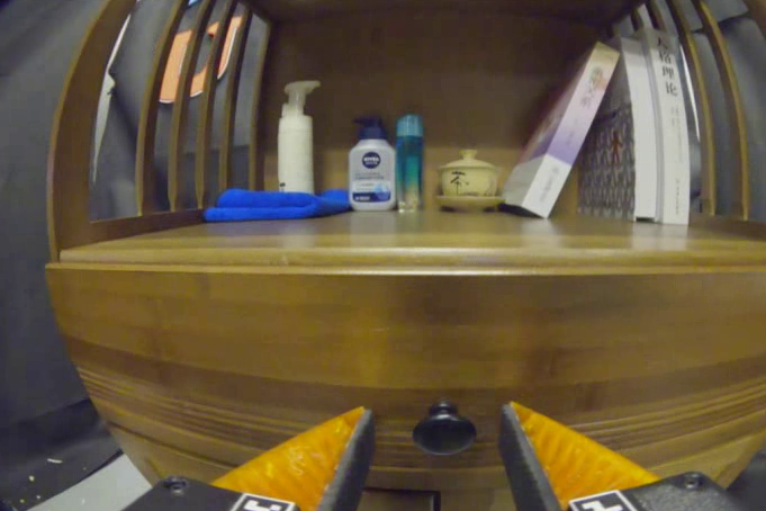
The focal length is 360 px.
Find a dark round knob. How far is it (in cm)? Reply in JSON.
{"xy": [443, 430], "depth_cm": 13.7}
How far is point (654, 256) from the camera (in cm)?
14.5
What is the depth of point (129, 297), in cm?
14.6
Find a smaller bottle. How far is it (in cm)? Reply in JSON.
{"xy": [371, 166], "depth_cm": 45.0}
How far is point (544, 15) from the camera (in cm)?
41.8
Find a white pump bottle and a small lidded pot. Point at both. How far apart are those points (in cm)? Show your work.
White pump bottle: at (296, 137), depth ≈ 40.7 cm
Small lidded pot: at (469, 178), depth ≈ 41.6 cm
Difference across the image ≈ 22.6 cm
Depth difference = 41.6 - 40.7 = 0.9 cm
Straight-line distance = √(difference across the image² + depth difference²) = √(22.6² + 0.9²) = 22.6 cm
